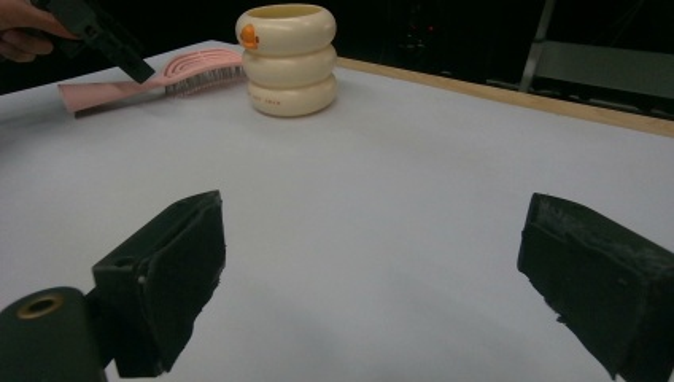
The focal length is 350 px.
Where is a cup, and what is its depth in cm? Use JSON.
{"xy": [286, 32], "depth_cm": 31.8}
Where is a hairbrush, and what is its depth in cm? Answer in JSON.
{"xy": [204, 69], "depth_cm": 43.1}
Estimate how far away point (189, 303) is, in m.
0.072
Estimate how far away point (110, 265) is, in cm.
5.8
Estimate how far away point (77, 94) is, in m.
0.373
